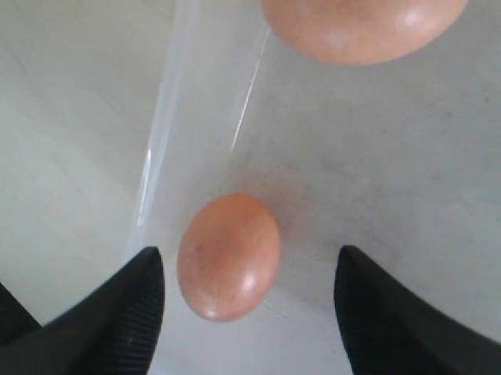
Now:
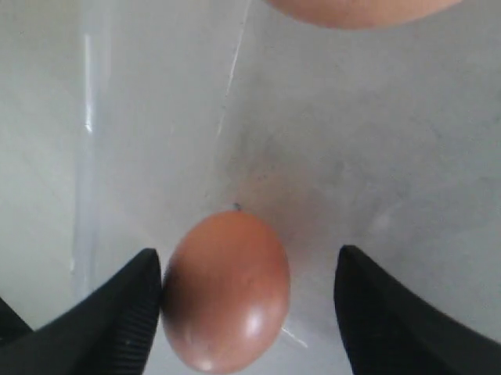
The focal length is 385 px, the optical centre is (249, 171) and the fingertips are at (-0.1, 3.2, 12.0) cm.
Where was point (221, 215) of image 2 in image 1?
[230, 195]
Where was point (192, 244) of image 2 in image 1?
[204, 218]
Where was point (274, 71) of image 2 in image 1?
[282, 92]
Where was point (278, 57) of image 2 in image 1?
[285, 82]
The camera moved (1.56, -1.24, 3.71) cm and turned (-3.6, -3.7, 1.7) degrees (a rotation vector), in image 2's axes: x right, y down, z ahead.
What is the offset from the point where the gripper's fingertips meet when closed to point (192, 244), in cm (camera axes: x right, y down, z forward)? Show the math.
Same point in image 1: (204, 218)
Lens distortion: small
Corrected for the turn = (204, 218) rotated by (3.6, 3.7, -1.7) degrees = (230, 194)
Disparity in y = 194 - 244 = -50 px
Pixels from centre = 194 - 171 = 23 px
Depth = (focal length * move down - pixels from centre * move ahead) / disparity = (385 * (-1.24) - 23 * 3.71) / (-50) = (-477.4 - 85.33) / (-50) = -562.73 / (-50) = 11.3 cm
Right of the camera = (x - centre x) * depth / focal length = (192 - 249) * 11.3 / 385 = -1.7 cm
Down from the camera = (y - centre y) * depth / focal length = (244 - 171) * 11.3 / 385 = 2.1 cm
Offset = (right, down, depth) - fingertips = (-1.7, 2.1, 11.3) - (-0.1, 3.2, 12.0) = (-1.6, -1.1, -0.7) cm
Would the fingertips close on that exact spot? maybe
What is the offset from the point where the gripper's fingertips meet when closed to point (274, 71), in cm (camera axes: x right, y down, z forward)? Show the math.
Same point in image 1: (282, 92)
Lens distortion: small
Corrected for the turn = (282, 92) rotated by (3.6, 3.7, -1.7) degrees = (305, 64)
Disparity in x = 305 - 274 = 31 px
Pixels from centre = 305 - 249 = 56 px
Depth = (focal length * move right - pixels from centre * move ahead) / disparity = (385 * 1.56 - 56 * 3.71) / 31 = (600.6 - 207.76) / 31 = 392.84 / 31 = 12.7 cm
Right of the camera = (x - centre x) * depth / focal length = (274 - 249) * 12.7 / 385 = 0.8 cm
Down from the camera = (y - centre y) * depth / focal length = (71 - 171) * 12.7 / 385 = -3.3 cm
Offset = (right, down, depth) - fingertips = (0.8, -3.3, 12.7) - (-0.1, 3.2, 12.0) = (0.9, -6.5, 0.7) cm
Would the fingertips close on that exact spot? no
